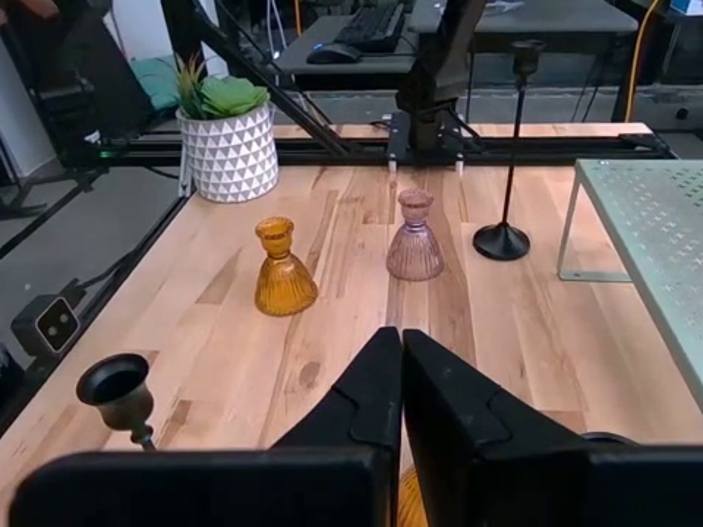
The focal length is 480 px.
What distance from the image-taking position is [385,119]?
36.73 inches

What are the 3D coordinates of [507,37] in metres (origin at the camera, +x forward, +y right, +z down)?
(1.015, 0.338, -0.489)

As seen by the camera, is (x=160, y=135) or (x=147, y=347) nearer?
(x=147, y=347)

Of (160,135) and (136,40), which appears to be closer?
(160,135)

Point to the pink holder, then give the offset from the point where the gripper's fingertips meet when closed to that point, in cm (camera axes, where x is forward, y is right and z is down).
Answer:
(415, 239), offset (43.8, 6.0, -4.7)

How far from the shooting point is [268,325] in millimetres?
505

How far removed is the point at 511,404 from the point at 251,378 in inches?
16.08

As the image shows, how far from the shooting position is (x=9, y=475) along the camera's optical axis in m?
0.39

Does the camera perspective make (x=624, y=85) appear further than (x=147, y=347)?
Yes

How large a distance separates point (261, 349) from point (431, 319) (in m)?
0.18

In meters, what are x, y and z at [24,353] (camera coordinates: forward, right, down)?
(0.484, -0.328, 0.090)

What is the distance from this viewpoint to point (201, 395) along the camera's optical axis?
17.20 inches

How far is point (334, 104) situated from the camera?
44.98 inches

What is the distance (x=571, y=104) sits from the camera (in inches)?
107.71

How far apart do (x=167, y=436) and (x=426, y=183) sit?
513mm

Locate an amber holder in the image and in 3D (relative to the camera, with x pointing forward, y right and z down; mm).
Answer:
[283, 270], at (512, -72, 7)

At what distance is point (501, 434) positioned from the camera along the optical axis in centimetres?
6.0

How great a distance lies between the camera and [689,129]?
2.79 meters

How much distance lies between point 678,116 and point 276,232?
318.8 cm
